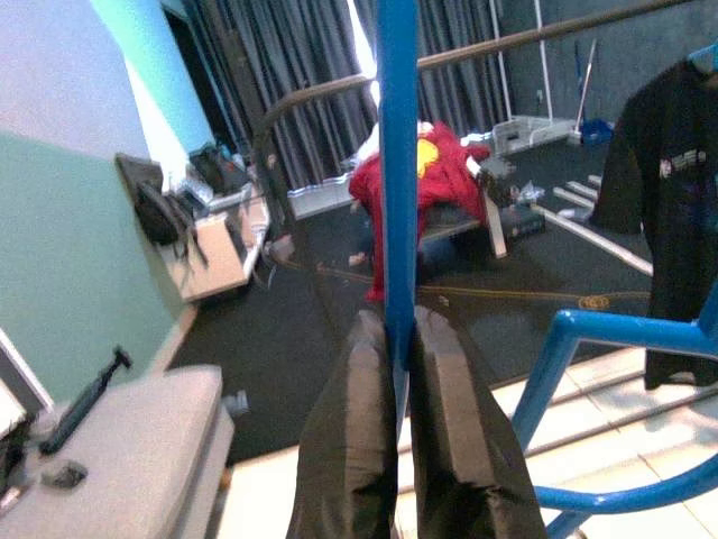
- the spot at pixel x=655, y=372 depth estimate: 36.9 inches
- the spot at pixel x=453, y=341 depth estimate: 3.3 inches
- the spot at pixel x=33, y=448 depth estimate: 40.0 inches
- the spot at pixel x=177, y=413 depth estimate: 39.9 inches
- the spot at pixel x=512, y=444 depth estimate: 2.6 inches
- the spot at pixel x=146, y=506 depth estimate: 31.3 inches
